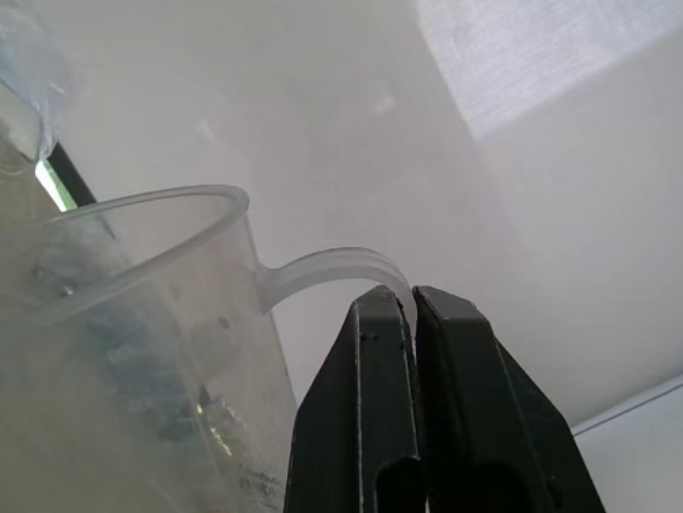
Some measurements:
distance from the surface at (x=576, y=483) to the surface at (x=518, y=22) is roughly 23.0 in
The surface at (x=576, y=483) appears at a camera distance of 2.4 in.
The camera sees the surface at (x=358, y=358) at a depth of 2.8 in.
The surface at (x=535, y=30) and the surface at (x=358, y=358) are 23.0 in apart.
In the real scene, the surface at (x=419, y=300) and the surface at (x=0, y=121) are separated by 20.9 in, point to point.
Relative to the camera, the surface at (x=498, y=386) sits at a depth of 2.7 in.
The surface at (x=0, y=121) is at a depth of 19.0 in.
